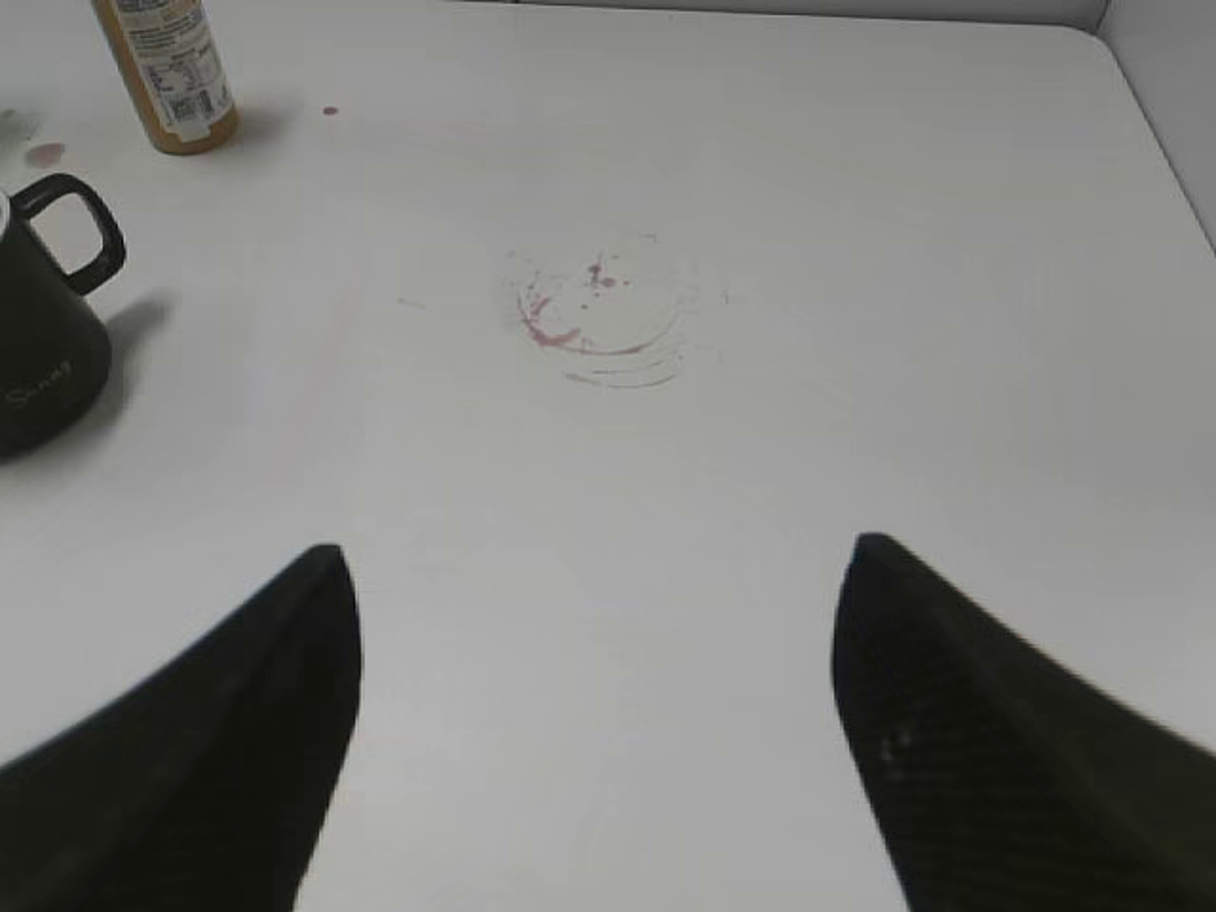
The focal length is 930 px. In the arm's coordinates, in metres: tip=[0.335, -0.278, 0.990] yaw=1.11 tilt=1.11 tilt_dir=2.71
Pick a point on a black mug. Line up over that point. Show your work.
Black mug: pixel (48, 333)
Going straight down, the gripper lands: below the image
Error right in the image ≈ -0.226 m
Error up in the image ≈ 0.215 m
Image right, in the arm's axes = (cos(yaw), sin(yaw)) = (cos(1.11), sin(1.11)) = (0.445, 0.896)
Image up, in the arm's axes = (-sin(yaw), cos(yaw)) = (-0.896, 0.445)
Move = error right × image right + error up × image up = -0.226 × (0.445, 0.896) + 0.215 × (-0.896, 0.445) = (-0.293, -0.107) m
Target = tip + move = (0.335, -0.278) + (-0.293, -0.107) = (0.042, -0.385) m
Length of the move = √((-0.293)² + (-0.107)²) = 0.312 m
Lined up before moving (within 0.02 m)? 0.312 ≥ 0.02, so no
